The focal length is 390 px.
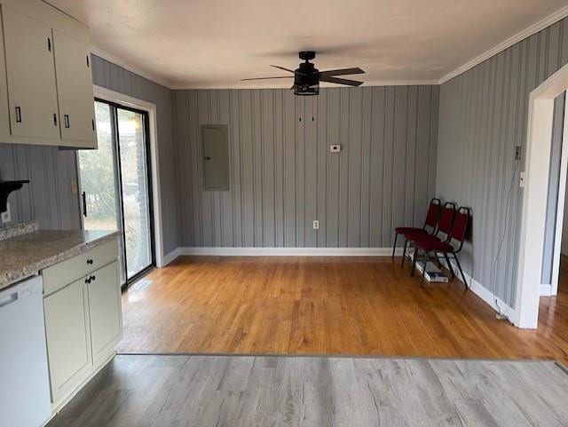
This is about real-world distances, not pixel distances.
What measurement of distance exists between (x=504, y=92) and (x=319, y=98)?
2.47 meters

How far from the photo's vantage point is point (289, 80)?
5.11m

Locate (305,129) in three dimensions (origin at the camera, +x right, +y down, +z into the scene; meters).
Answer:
(0.30, -1.18, 5.52)

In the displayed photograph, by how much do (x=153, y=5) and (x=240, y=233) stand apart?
361 centimetres

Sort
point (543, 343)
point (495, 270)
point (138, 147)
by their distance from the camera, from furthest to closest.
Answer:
point (138, 147) → point (495, 270) → point (543, 343)

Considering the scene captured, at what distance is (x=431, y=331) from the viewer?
322 centimetres

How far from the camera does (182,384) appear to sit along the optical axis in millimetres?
2488

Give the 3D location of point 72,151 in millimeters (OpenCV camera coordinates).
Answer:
(-1742, -511, 3240)

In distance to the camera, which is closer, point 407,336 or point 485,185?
point 407,336

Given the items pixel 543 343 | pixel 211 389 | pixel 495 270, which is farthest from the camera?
pixel 495 270

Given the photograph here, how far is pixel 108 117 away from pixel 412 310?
3.54 meters

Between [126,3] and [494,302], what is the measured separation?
12.8 feet

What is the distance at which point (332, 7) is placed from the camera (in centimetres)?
263

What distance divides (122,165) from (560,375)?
13.9ft

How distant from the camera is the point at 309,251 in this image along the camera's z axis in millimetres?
5773

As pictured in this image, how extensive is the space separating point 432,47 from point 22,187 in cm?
358

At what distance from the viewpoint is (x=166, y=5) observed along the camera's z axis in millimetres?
2572

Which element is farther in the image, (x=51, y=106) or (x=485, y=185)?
(x=485, y=185)

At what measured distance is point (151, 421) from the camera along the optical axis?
2.16m

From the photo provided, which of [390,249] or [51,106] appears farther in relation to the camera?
[390,249]

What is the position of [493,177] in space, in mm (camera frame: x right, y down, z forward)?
(1994, -346, 3740)

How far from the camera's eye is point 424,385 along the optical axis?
8.02 feet

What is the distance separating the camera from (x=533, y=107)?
3051 millimetres
